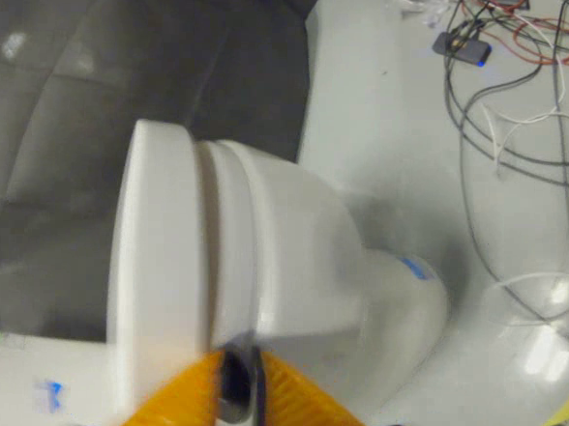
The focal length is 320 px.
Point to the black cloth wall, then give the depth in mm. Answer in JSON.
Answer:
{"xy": [57, 95], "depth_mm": 465}

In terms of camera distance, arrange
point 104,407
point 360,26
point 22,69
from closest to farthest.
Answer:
1. point 104,407
2. point 22,69
3. point 360,26

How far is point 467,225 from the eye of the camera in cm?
40.9

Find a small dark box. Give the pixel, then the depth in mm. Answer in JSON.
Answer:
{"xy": [462, 47], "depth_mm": 416}

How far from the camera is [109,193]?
56.7 cm

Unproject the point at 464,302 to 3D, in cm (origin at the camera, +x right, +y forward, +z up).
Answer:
(25.7, 37.9, -13.8)

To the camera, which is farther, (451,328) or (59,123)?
(59,123)

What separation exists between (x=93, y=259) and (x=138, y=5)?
673mm

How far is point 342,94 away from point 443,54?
299 mm

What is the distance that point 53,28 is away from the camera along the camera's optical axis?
0.416 metres

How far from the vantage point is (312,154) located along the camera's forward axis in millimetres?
764

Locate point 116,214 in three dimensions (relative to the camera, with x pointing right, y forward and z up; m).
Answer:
(-0.340, 0.581, 0.000)

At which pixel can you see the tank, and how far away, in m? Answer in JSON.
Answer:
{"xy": [28, 399], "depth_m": 0.260}

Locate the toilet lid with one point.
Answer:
(159, 259)

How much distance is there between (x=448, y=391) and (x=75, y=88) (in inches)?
34.68

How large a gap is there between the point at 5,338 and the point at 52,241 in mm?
257

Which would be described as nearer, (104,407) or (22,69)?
(104,407)

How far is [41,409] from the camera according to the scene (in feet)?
0.847

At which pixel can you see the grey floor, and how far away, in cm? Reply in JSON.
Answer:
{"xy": [396, 124], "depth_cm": 56.4}

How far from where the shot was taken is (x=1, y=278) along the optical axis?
46.3 cm

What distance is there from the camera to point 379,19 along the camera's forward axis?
0.644 meters

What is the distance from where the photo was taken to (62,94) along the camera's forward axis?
0.470 m
